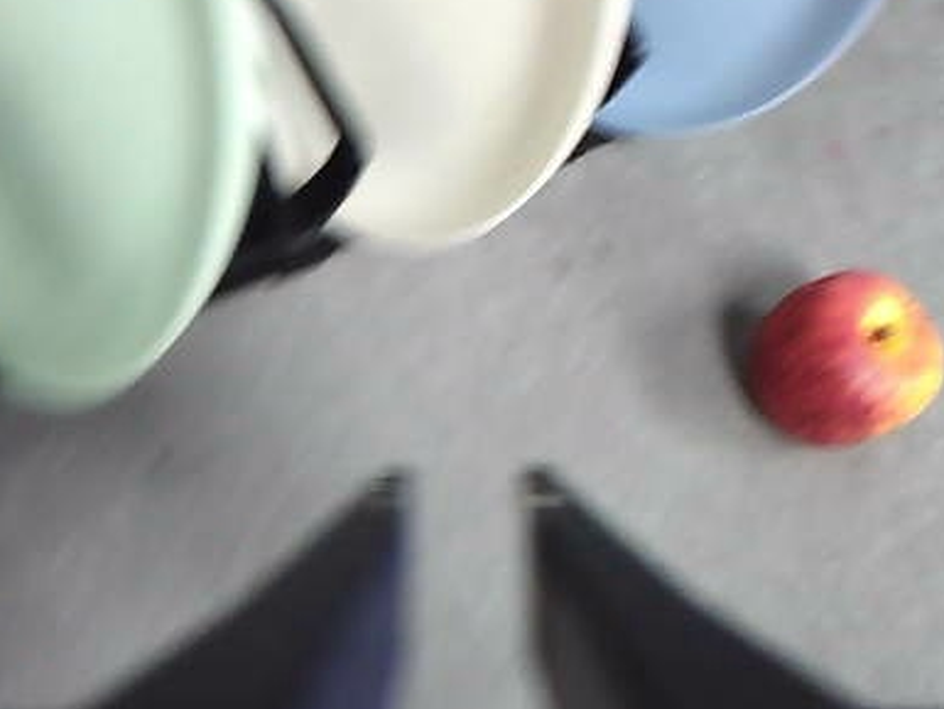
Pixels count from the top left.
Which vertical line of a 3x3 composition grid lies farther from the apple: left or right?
left
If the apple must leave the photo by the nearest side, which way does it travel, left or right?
right
